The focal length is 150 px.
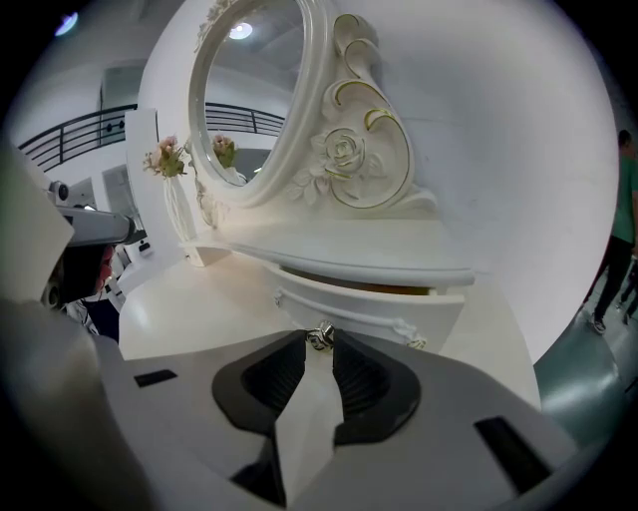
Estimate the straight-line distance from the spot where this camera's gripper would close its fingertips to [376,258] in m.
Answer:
0.070

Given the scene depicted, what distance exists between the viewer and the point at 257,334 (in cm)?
18.5

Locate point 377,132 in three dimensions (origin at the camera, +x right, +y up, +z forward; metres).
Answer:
(0.072, 0.157, 0.152)

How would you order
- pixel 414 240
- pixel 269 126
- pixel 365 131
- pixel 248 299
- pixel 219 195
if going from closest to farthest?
pixel 414 240 < pixel 365 131 < pixel 248 299 < pixel 219 195 < pixel 269 126

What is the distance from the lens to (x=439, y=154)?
151 mm

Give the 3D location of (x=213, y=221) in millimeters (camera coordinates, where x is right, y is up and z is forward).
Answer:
(-371, 124, 457)

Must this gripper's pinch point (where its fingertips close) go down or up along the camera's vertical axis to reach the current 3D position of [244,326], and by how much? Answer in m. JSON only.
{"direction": "down", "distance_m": 0.051}

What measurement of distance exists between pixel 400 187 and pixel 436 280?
138 mm

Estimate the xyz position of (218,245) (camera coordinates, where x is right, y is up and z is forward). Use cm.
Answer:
(-18.7, 2.1, 24.8)

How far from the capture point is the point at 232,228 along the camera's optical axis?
409mm

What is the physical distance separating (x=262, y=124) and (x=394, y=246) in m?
5.427

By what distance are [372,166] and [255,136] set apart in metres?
4.973

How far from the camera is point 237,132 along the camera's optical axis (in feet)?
9.852

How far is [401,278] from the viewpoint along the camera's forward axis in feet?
0.297

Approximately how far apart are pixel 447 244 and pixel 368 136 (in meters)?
0.160

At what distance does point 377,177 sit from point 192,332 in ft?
1.204

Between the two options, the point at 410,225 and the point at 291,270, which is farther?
the point at 410,225

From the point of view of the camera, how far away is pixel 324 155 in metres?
0.197

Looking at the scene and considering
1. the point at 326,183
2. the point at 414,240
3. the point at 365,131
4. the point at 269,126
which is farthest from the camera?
the point at 269,126

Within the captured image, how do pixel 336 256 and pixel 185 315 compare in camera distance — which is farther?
pixel 185 315

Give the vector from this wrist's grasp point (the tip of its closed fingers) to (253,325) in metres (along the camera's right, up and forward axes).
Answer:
(-0.090, -0.049, 0.093)

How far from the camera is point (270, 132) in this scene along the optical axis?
362.9 cm

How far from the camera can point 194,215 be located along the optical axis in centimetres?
42.2

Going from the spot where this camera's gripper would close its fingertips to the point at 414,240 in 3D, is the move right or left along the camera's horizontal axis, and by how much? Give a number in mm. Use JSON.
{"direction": "right", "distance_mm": 97}

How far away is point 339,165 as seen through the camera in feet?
0.573

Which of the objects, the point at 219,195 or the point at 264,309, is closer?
the point at 264,309

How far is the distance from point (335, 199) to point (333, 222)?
0.036 m
